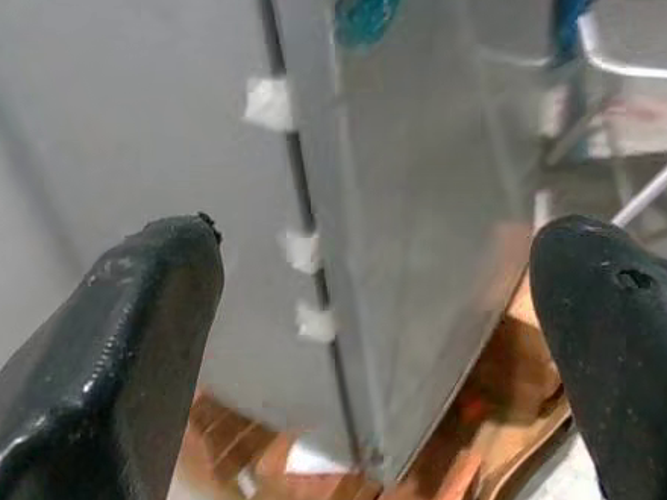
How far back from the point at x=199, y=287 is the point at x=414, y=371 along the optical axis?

Approx. 53.4 cm.

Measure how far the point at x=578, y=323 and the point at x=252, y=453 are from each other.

Approx. 73.6 cm.

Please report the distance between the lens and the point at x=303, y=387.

Approx. 61.6 cm.

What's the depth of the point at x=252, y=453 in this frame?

Approx. 77.0 cm.

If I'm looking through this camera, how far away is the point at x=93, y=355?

Approx. 6.2 cm.

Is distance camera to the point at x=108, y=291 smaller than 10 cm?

Yes.

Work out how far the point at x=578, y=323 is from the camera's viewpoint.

Approx. 8.7 cm.

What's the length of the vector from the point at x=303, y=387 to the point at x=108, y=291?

Approx. 56.0 cm.

